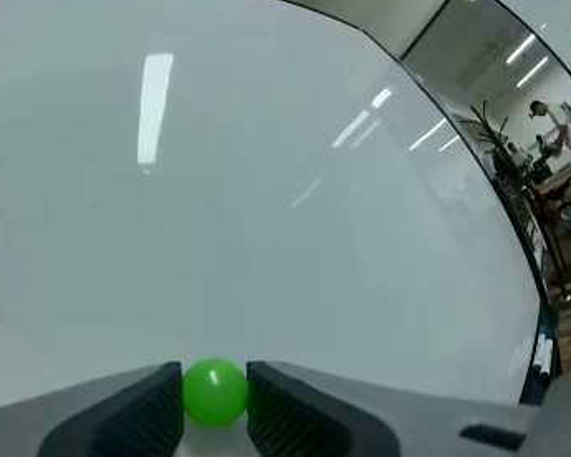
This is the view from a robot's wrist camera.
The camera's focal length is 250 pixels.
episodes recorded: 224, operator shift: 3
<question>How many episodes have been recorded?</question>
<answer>224 episodes have been recorded.</answer>
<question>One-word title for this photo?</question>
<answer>Whiteboard</answer>
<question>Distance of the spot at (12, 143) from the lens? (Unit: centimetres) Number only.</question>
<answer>10.1</answer>
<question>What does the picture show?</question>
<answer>A gripper with dark fingers holds a shiny green ball in front of a glossy white board, with part of a cluttered room visible at the right.</answer>
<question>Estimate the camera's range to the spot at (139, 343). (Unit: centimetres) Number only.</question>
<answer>10.1</answer>
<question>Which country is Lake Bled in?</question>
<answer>Slovenia</answer>
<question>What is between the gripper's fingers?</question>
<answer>A small green ball</answer>
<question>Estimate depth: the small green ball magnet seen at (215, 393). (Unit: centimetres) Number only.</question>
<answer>9.0</answer>
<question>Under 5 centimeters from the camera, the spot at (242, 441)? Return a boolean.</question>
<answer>false</answer>
